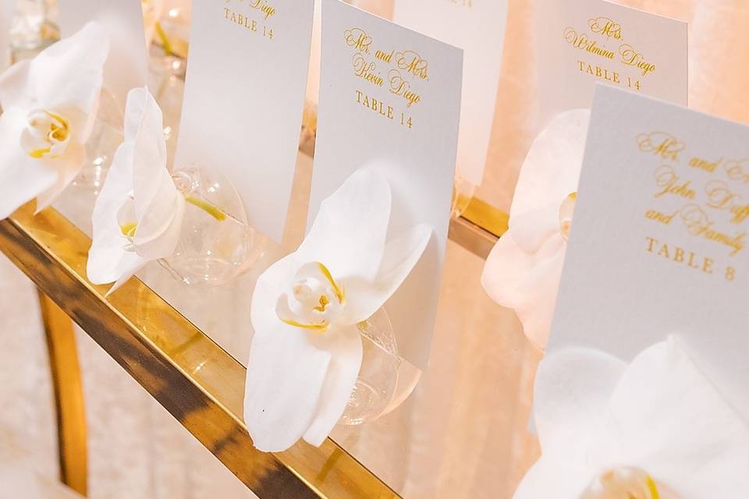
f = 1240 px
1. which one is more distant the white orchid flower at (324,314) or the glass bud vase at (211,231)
the glass bud vase
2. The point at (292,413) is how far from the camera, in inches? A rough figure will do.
I'd say 17 in.
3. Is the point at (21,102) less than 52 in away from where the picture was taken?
yes
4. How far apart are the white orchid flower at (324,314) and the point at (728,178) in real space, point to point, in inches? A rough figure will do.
Around 6 in.
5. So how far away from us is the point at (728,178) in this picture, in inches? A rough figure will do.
That's 14 in.
